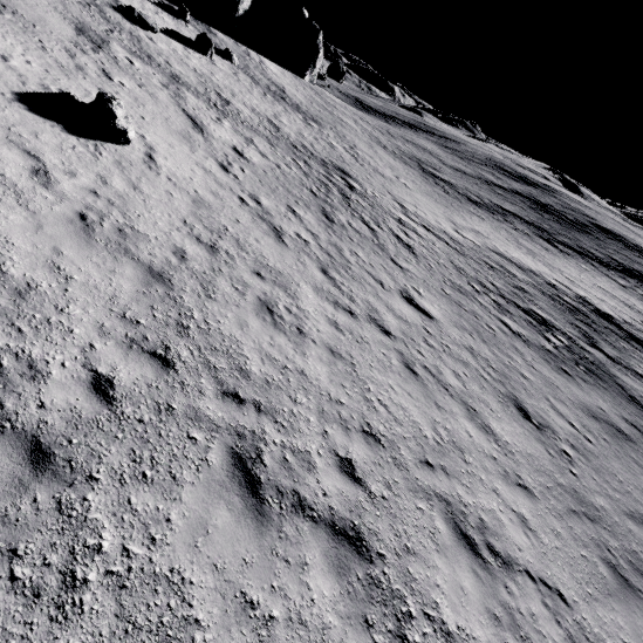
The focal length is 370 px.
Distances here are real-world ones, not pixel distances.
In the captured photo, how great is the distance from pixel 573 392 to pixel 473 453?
7957mm

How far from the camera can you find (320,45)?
4714cm

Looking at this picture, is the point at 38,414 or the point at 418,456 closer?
the point at 38,414

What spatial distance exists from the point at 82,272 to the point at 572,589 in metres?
10.5

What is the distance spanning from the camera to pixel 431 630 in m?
5.17

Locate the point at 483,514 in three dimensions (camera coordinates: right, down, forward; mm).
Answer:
(3079, 3708, 7351)

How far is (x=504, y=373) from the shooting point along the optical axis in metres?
12.8

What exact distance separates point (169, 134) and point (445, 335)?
11.9m

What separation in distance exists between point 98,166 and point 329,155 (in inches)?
771

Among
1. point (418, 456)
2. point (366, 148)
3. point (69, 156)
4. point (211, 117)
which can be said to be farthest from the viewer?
point (366, 148)

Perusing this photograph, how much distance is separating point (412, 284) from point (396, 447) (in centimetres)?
868

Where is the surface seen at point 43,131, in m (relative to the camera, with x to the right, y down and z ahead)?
(-6.75, -4.61, 8.76)

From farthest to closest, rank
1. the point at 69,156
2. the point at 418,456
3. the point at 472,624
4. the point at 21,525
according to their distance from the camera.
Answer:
the point at 69,156
the point at 418,456
the point at 472,624
the point at 21,525

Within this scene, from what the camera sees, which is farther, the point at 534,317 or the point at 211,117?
the point at 534,317

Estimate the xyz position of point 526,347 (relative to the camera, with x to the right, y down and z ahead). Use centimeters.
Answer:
(821, 104, 1559)

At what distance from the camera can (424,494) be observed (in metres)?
6.96

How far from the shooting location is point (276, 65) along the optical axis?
43937mm

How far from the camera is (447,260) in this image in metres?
20.0

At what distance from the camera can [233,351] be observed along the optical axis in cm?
705

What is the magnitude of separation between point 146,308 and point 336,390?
13.3 ft

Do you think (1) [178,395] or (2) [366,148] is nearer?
(1) [178,395]

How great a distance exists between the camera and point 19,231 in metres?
6.22

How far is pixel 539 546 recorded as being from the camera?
749cm
